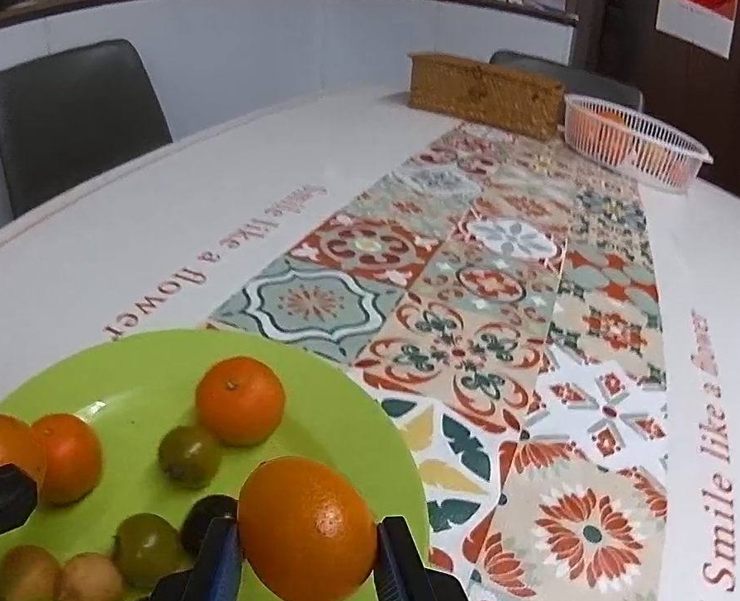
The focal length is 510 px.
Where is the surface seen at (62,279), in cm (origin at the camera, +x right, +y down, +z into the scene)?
(-23.3, -2.5, 34.1)

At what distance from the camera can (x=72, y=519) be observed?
0.580 feet

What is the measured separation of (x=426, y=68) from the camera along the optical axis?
812 millimetres

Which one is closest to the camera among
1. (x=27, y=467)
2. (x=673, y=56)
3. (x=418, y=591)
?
(x=418, y=591)

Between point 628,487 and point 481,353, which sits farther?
point 481,353

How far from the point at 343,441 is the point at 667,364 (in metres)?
0.250

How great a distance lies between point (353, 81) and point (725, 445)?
1.846 meters

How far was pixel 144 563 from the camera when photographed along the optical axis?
14.8 cm

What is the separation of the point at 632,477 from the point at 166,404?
0.246 meters

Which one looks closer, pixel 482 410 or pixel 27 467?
pixel 27 467

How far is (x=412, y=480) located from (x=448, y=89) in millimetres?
757

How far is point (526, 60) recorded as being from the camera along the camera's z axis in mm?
1028

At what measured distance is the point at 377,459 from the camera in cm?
20.8

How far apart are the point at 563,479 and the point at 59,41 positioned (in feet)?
3.729

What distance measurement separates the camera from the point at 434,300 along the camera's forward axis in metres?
0.348

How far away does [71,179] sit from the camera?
84.9cm

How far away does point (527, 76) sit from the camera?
0.772 metres

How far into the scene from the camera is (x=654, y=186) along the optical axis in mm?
685

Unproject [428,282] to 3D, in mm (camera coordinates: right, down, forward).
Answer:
(42, -13, 366)

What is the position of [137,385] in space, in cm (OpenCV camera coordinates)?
(-11.7, 4.0, 23.7)

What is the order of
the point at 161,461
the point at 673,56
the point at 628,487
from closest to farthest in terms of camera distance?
1. the point at 161,461
2. the point at 628,487
3. the point at 673,56

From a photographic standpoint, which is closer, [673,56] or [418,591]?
[418,591]

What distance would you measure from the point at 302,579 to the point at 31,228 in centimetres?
47.0
